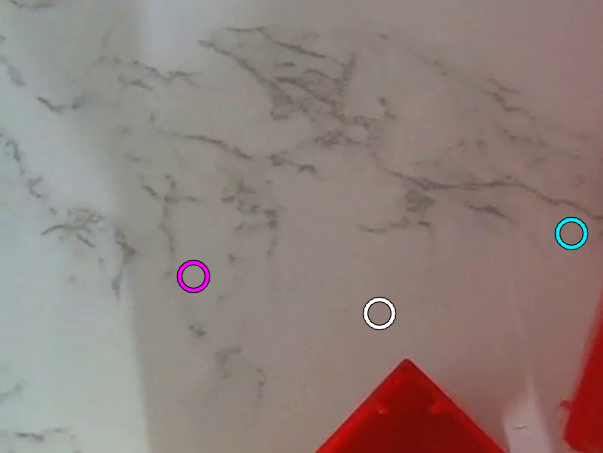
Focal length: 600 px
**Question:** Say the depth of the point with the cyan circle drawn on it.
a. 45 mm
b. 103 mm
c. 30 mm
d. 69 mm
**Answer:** b

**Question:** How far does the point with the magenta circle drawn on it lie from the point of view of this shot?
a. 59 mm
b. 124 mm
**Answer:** b

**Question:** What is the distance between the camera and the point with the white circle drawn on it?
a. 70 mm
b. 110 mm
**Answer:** b

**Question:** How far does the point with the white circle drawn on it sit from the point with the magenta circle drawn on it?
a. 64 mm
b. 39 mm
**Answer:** b

